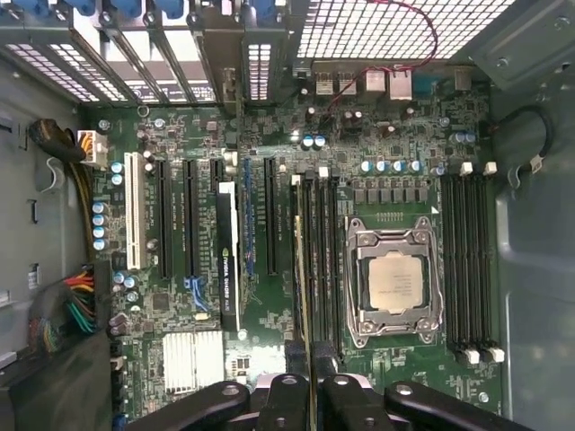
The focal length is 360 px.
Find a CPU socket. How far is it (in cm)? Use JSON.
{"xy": [393, 281], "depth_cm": 27.9}
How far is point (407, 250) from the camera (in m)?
0.282
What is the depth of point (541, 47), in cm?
20.1
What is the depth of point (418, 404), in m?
0.103
